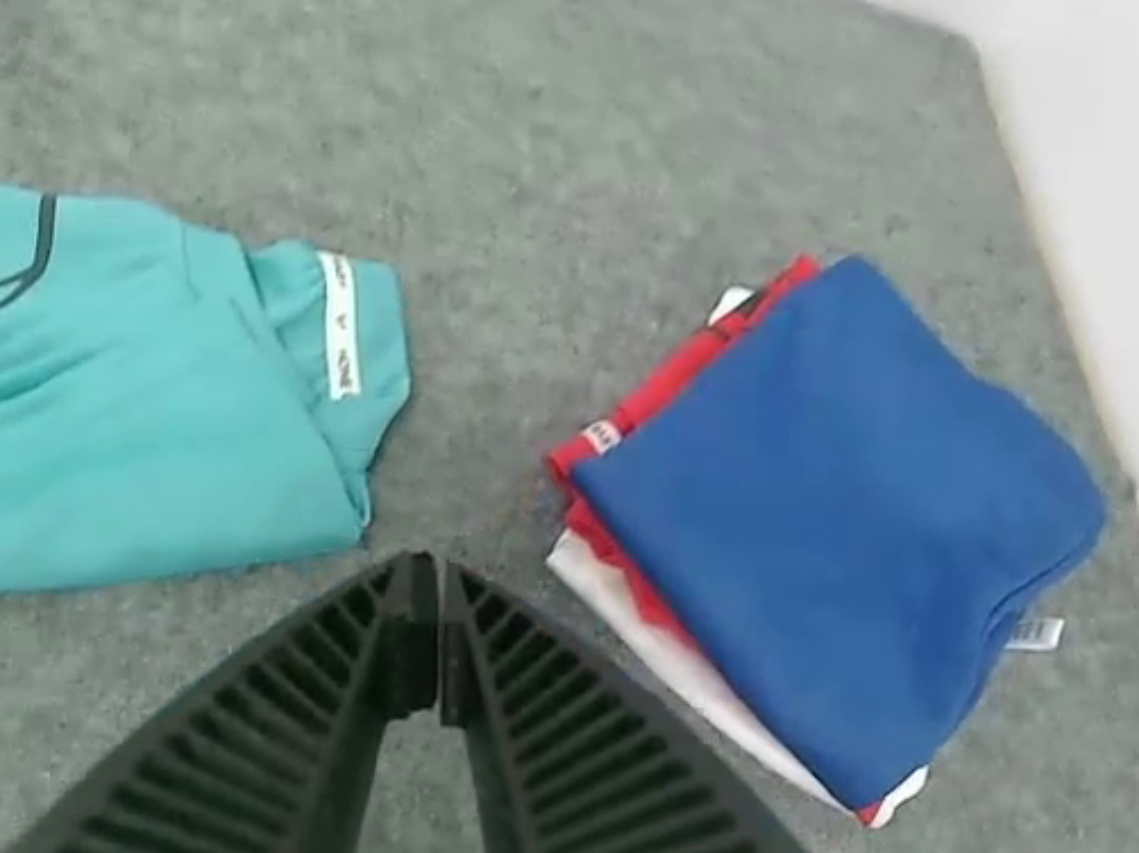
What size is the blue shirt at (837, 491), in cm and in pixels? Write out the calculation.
Actual size ~ 13.6 cm
Edges: (722, 355), (989, 670)
Size in the image = sqrt((989 - 722)**2 + (670 - 355)**2) = 413 px
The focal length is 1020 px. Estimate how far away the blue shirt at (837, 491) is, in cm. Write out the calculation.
Depth = focal length * actual size / size in the image = 1020 * 13.6 / 413 = 33.6 cm
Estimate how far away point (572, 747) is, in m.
0.10
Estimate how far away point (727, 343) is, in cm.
39.1
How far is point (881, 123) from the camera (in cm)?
55.5
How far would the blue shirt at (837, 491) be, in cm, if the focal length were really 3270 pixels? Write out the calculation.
Depth = focal length * actual size / size in the image = 3270 * 13.6 / 413 = 107.7 cm
